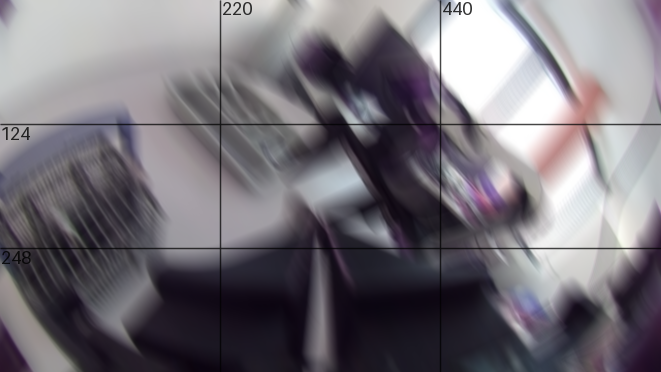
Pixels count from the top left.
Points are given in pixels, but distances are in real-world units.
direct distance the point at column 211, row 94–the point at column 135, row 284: 53.5 centimetres
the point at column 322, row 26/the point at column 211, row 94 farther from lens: the point at column 322, row 26
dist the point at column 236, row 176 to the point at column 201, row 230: 16.2 centimetres
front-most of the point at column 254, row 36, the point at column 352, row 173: the point at column 352, row 173
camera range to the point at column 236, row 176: 49.0 centimetres
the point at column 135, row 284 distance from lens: 21.9 centimetres
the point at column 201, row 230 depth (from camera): 35.5 centimetres
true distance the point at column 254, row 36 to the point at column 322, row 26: 94.6 centimetres
